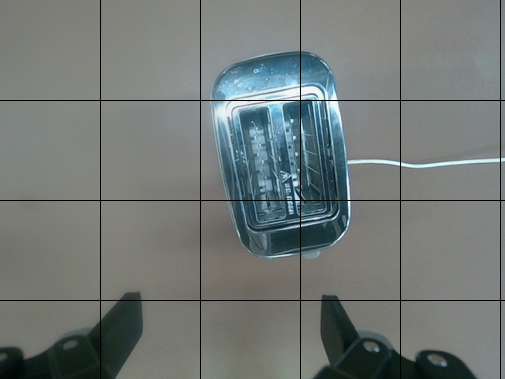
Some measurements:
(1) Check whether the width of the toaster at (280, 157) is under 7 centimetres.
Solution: No.
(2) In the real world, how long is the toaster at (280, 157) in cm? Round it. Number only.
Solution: 25
